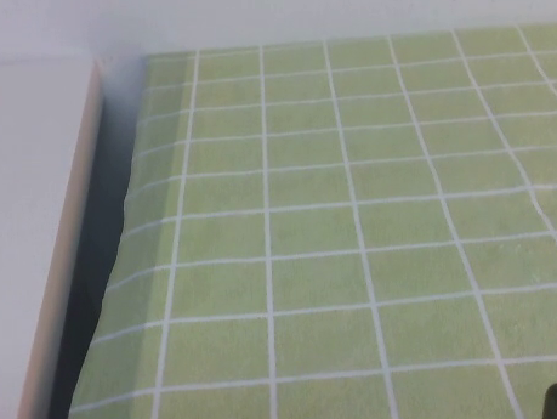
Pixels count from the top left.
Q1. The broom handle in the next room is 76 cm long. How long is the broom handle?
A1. The broom handle is 76 cm long.

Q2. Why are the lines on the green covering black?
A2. The lines on the green covering are actually white.

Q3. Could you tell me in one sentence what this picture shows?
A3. A green cloth-like covering with a grid of white lines is spread out beside a pale raised edge on the left, with a pale wall-like surface behind it.

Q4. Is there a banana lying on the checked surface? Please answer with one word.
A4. No

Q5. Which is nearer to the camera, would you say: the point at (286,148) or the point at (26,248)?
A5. the point at (26,248)

